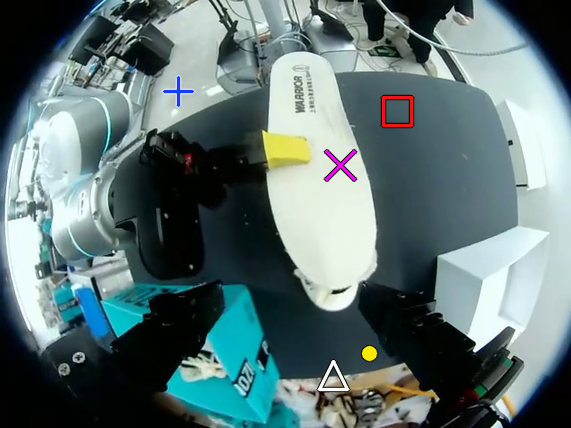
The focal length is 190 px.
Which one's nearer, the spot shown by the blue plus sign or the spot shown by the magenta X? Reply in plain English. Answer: Looking at the spot shown by the blue plus sign and the spot shown by the magenta X, what sits nearer the lens is the spot shown by the magenta X.
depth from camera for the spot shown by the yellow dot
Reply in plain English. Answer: Looking through the camera, the spot shown by the yellow dot is about 13.0 inches away.
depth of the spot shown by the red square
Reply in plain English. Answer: The spot shown by the red square has a depth from the camera of 10.9 inches.
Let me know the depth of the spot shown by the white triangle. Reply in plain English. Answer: Along the camera's viewing axis, the spot shown by the white triangle is 13.6 inches out.
